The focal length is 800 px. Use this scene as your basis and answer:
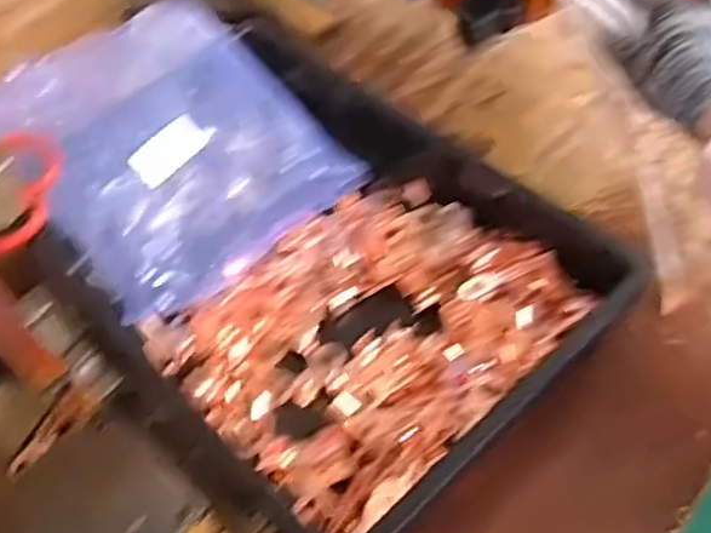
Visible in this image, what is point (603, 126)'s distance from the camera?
600mm

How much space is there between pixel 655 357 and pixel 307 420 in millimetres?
214

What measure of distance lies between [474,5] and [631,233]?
0.197 metres

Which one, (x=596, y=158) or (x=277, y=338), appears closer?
(x=277, y=338)

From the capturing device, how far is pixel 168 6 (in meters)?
0.621

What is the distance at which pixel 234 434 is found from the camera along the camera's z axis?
47.5 centimetres

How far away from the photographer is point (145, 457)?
0.400 metres

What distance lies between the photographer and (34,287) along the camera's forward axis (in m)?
0.524

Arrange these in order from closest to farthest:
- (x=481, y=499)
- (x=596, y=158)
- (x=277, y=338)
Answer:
(x=481, y=499) → (x=277, y=338) → (x=596, y=158)

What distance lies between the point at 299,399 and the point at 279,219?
0.131 metres

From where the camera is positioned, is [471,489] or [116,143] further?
[116,143]

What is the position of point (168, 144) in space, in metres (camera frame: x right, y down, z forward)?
(-0.126, -0.082, 0.538)

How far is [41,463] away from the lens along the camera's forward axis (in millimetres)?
391

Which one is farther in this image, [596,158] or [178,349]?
[596,158]

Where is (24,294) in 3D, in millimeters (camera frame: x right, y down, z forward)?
(-215, 19, 519)

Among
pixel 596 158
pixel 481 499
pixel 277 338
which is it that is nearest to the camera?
pixel 481 499

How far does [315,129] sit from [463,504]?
269 millimetres

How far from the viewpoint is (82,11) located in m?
0.773

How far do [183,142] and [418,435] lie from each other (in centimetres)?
25.3

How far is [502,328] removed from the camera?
47.5 centimetres

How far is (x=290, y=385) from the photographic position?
495 mm

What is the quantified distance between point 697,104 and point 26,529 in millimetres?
419

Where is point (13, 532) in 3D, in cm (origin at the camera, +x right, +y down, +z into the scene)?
(-15.9, 12.4, 37.1)
